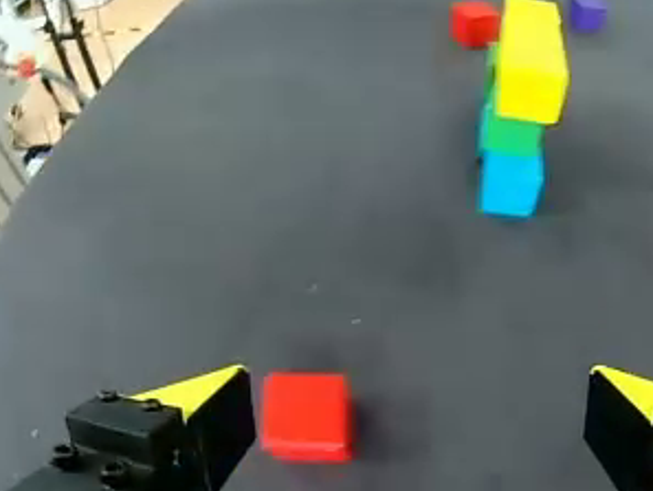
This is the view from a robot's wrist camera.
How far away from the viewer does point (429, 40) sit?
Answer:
about 37.0cm
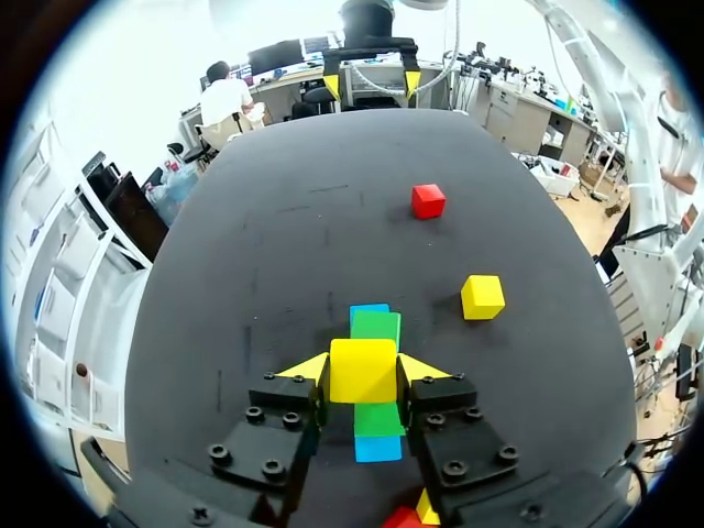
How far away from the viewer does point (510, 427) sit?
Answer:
about 13.4cm
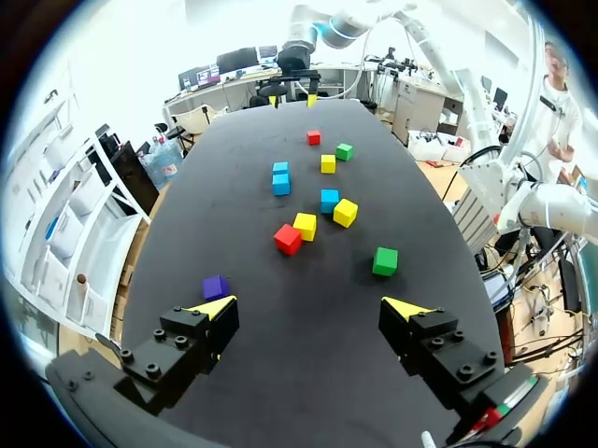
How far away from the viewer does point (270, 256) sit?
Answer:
about 30.6cm
